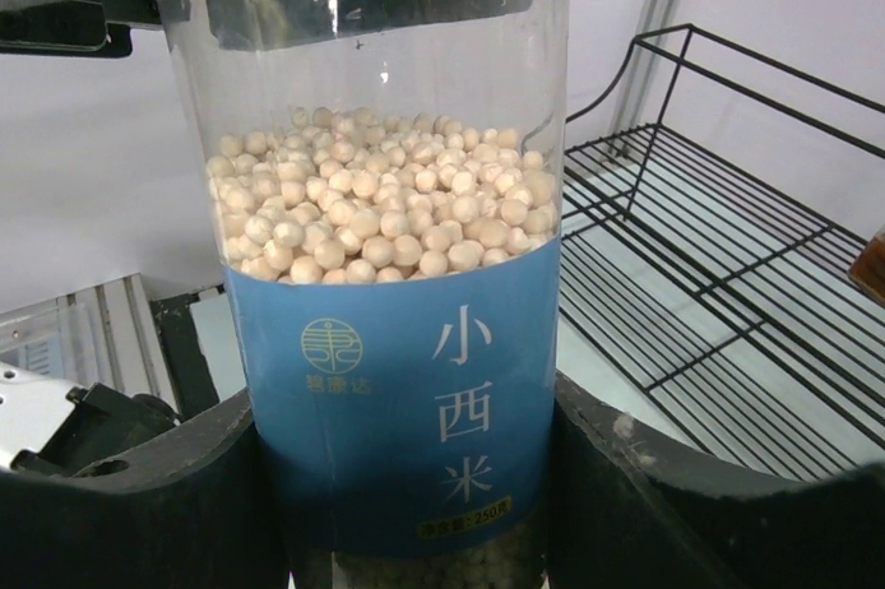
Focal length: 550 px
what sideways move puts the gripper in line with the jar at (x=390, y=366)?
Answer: Left by 0.3 cm.
